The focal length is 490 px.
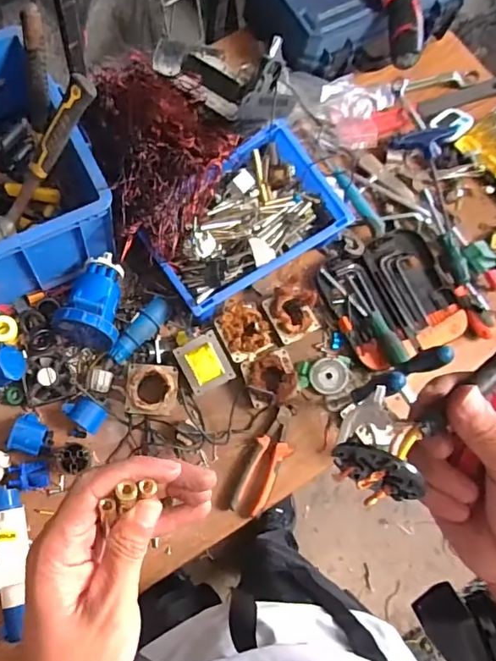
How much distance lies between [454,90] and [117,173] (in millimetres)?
756

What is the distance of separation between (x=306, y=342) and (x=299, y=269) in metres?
0.135

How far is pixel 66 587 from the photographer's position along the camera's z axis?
0.651 ft

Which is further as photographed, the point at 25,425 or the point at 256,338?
the point at 256,338

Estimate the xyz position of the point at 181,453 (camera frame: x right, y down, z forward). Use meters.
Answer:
(-0.114, 0.205, 0.772)

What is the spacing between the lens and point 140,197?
73.9 centimetres

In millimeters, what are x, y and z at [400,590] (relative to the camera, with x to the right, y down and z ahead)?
(422, 761, 1442)

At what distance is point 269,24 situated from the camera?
1.010 meters

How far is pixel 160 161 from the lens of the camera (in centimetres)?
74.4

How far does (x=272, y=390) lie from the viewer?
820mm

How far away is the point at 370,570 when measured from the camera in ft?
4.820

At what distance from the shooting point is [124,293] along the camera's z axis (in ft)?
2.782

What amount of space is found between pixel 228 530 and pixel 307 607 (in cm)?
19.3

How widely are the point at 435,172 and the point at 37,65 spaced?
2.395ft

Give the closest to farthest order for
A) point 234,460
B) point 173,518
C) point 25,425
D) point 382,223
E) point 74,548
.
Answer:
point 74,548, point 173,518, point 25,425, point 234,460, point 382,223

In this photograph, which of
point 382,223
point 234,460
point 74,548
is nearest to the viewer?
point 74,548

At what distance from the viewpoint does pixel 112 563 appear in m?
0.212

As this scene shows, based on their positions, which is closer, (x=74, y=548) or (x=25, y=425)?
(x=74, y=548)

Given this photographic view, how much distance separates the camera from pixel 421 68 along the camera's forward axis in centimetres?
117.8

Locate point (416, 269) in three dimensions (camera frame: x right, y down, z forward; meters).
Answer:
(0.280, -0.096, 0.972)

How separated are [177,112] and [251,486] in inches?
22.78

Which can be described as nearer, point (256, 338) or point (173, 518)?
point (173, 518)

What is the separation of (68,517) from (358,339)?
2.448 feet
